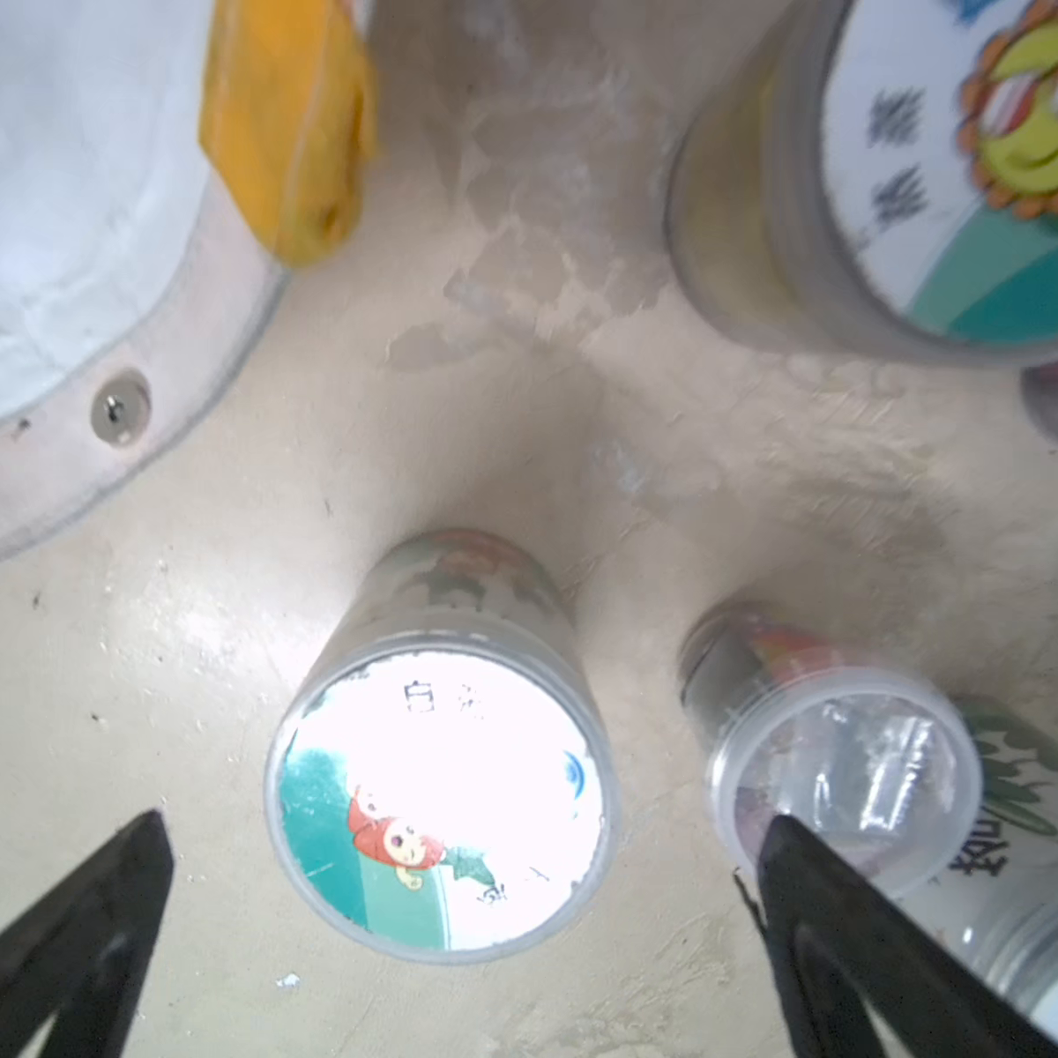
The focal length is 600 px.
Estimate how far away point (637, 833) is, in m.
0.24
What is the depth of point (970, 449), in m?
0.20
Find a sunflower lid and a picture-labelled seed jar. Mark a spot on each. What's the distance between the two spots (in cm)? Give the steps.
Sunflower lid: at (1054, 145), depth ≈ 10.1 cm
Picture-labelled seed jar: at (437, 773), depth ≈ 13.8 cm
Difference across the image ≈ 15.6 cm
Depth difference = 13.8 - 10.1 = 3.7 cm
Distance = sqrt(difference across the image^2 + depth difference^2) = sqrt(15.6^2 + 3.7^2) = 16.0 cm
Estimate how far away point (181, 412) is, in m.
0.12
